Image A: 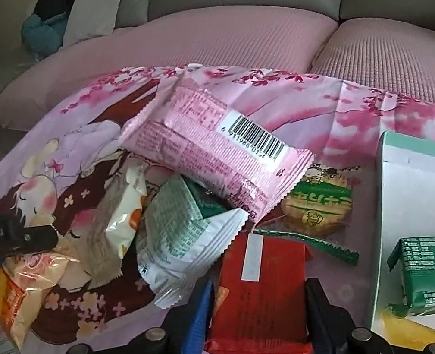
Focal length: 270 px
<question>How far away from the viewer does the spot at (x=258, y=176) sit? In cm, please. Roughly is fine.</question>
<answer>15 centimeters</answer>
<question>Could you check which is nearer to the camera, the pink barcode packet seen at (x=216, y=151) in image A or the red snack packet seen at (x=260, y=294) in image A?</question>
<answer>The red snack packet</answer>
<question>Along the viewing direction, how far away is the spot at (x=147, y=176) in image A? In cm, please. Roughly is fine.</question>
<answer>24 centimeters</answer>
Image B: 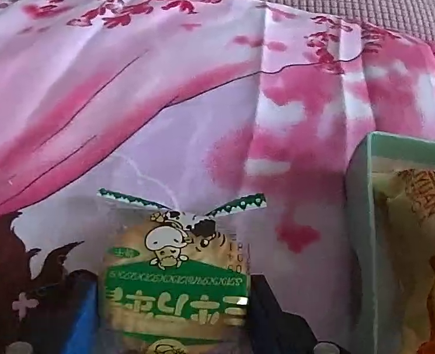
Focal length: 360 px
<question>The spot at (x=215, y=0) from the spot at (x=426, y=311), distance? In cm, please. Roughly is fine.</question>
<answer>24 centimeters</answer>
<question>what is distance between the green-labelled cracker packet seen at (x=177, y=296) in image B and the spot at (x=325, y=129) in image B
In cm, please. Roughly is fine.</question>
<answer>11 centimeters</answer>
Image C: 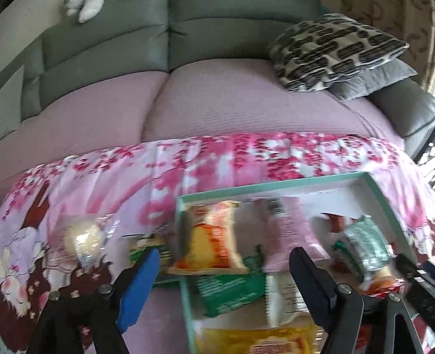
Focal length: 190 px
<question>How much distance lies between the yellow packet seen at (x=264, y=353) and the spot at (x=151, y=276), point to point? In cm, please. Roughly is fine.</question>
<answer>11 centimeters</answer>
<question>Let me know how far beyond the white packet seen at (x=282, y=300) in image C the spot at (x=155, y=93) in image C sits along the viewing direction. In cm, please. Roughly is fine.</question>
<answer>47 centimeters</answer>
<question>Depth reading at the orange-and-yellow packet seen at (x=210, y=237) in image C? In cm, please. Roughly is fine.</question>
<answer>16 centimeters</answer>
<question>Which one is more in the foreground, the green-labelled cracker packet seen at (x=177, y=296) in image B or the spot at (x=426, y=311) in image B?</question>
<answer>The spot at (x=426, y=311) in image B</answer>
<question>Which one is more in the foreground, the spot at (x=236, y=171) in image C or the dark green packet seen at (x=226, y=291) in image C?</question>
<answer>The dark green packet seen at (x=226, y=291) in image C</answer>
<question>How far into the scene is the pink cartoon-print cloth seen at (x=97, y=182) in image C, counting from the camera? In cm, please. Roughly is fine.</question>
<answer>28 centimeters</answer>
